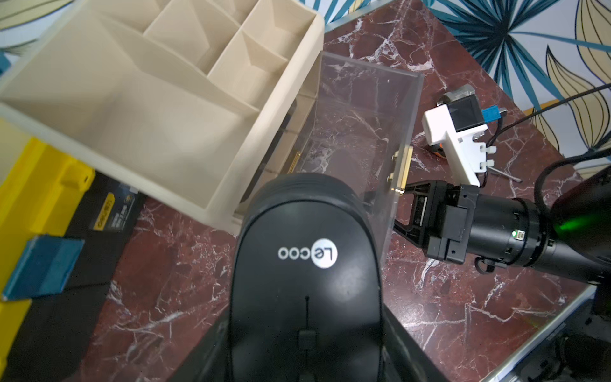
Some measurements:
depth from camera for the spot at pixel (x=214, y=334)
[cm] The spot at pixel (x=214, y=334) sits 7.4 cm from the camera.
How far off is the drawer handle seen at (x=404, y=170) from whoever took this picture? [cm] The drawer handle seen at (x=404, y=170) has a depth from the camera of 21.0 cm.
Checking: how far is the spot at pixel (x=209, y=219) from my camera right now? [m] Along the camera's viewing axis, the spot at pixel (x=209, y=219) is 0.153 m out.
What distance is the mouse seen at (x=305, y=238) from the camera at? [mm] The distance from the camera to the mouse seen at (x=305, y=238) is 77 mm.
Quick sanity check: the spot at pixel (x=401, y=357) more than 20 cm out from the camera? No.
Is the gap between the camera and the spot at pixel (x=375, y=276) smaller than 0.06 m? No.
